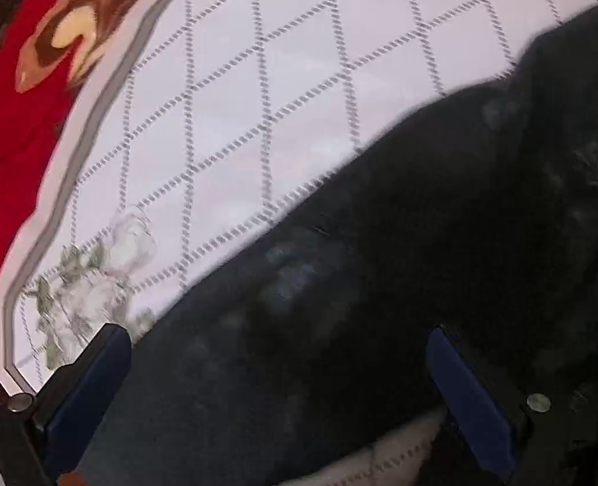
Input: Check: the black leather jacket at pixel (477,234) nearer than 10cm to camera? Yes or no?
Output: no
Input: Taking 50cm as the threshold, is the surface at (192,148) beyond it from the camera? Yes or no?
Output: no
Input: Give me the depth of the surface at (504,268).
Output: The camera is 16.2cm from the surface at (504,268).
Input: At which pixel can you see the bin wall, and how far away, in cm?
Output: I don't see any bin wall in this image.
